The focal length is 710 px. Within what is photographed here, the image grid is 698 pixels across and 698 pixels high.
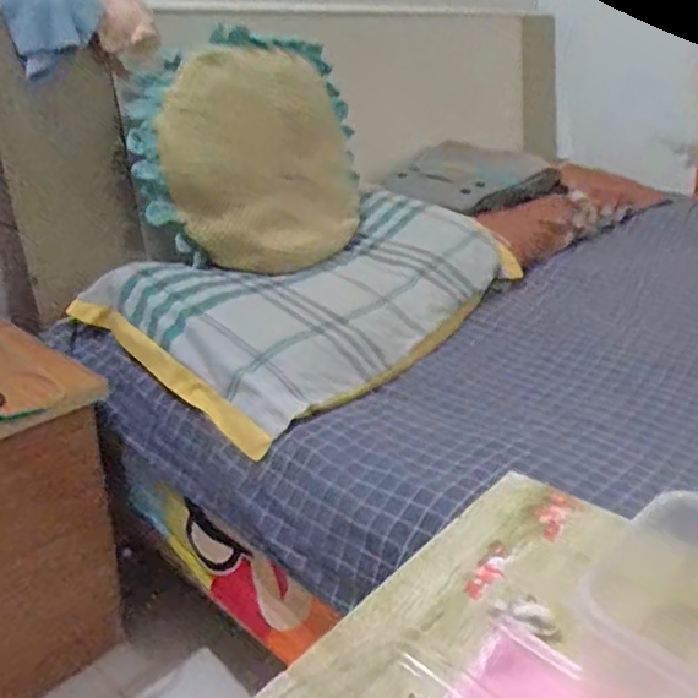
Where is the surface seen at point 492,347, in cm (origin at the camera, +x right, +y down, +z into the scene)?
(22.3, -0.3, 110.1)

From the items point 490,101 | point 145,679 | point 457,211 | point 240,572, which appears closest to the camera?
point 240,572

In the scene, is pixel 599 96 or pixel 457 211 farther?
pixel 599 96

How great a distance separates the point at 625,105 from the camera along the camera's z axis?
2200 millimetres

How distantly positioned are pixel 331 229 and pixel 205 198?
217 millimetres

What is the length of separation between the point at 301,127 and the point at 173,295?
507 millimetres

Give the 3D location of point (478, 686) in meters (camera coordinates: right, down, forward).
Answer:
(0.079, 0.206, 0.434)

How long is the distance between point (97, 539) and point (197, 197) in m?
0.525

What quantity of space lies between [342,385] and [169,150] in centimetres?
52.1

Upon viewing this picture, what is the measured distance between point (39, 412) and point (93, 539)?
0.187 metres

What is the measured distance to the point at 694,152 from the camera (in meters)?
2.037

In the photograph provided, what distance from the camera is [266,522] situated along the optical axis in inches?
30.55

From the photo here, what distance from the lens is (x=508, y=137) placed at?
6.777ft

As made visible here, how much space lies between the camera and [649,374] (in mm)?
1035

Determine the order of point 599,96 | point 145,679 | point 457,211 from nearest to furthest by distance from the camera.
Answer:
point 145,679 < point 457,211 < point 599,96

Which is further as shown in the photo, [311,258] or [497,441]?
[311,258]

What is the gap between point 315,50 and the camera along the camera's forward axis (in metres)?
1.470

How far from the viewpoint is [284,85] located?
1.391 m

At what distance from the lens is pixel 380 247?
1.237 m

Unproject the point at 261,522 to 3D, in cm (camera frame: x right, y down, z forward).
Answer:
(-9.6, 19.0, 77.8)

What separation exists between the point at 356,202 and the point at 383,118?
28.24 inches

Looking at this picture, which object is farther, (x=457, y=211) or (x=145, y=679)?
(x=457, y=211)

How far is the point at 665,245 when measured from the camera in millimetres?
1479
